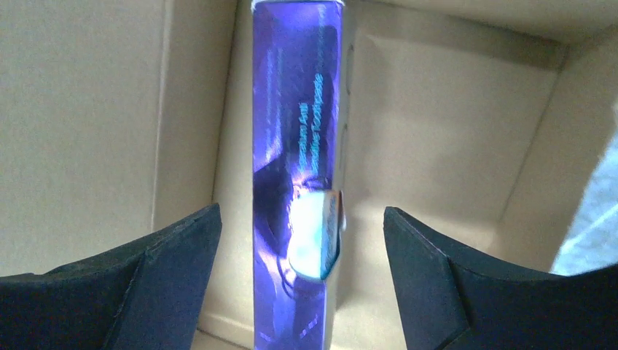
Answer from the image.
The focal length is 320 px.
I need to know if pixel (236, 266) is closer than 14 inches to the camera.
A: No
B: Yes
B
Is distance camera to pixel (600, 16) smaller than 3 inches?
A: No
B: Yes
A
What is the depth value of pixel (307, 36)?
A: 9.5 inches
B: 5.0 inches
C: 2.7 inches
B
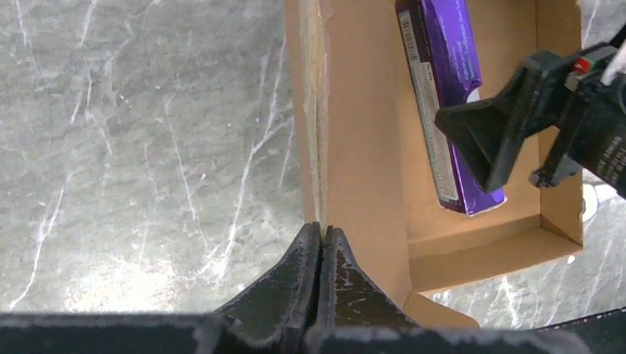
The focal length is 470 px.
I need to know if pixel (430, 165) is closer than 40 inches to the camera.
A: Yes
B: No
A
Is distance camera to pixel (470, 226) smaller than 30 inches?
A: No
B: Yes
B
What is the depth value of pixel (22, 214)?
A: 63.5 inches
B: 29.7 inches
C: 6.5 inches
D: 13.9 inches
D
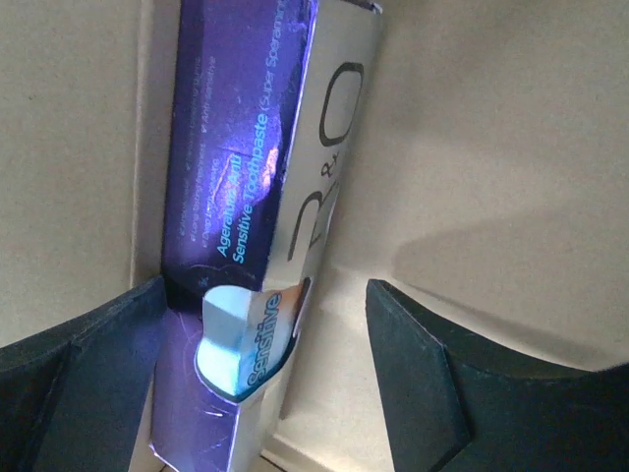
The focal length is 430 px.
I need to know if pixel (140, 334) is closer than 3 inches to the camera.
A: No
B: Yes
A
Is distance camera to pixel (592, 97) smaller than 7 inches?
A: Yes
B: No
A
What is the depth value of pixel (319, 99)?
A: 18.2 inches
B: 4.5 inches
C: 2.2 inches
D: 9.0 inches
B
